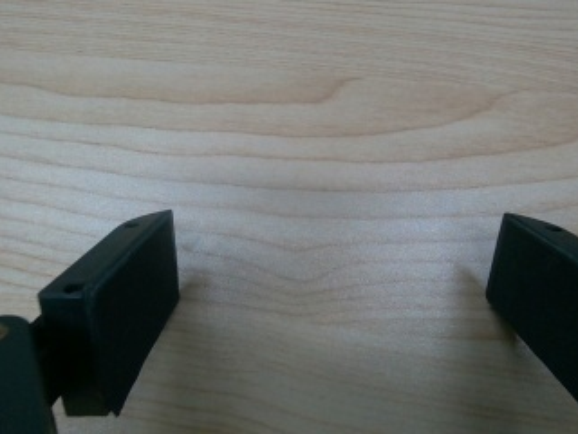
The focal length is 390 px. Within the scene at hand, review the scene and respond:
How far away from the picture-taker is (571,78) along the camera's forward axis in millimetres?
136

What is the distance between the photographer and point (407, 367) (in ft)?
0.308

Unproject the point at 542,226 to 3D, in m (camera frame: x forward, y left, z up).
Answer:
(0.080, -0.052, -0.002)

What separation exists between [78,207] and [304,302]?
2.80 inches

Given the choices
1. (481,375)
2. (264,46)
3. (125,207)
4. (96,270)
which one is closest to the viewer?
(96,270)

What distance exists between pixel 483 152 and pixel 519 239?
1.98 inches

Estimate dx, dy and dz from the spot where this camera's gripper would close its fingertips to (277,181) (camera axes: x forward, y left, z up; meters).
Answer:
(0.006, 0.014, 0.017)

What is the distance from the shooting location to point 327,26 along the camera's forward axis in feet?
0.491

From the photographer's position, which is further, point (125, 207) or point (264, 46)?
point (264, 46)

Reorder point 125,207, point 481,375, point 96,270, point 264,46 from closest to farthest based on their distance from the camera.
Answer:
point 96,270 < point 481,375 < point 125,207 < point 264,46

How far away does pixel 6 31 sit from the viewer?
0.495ft

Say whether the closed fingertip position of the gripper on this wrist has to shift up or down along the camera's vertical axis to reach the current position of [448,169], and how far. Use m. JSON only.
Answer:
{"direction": "up", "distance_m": 0.021}

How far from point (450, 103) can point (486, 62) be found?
2.6 centimetres

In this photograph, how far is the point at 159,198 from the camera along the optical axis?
0.116m

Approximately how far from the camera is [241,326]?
0.099 meters

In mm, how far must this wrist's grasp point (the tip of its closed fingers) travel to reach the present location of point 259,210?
21

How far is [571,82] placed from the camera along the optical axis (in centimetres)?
13.5

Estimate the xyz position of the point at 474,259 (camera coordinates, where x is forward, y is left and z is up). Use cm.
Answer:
(10.6, -5.0, -1.2)

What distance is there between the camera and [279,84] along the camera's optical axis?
0.447 feet

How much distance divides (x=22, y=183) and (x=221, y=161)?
6.0cm

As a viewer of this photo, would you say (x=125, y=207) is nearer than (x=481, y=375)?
No

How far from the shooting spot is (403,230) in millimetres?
110

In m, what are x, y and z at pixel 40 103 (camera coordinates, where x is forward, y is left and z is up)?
(0.133, 0.084, 0.038)

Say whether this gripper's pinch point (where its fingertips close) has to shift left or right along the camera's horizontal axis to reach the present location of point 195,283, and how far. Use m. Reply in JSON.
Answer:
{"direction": "left", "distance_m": 0.035}

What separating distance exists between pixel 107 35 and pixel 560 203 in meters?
0.166

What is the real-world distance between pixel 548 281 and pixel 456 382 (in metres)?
0.035
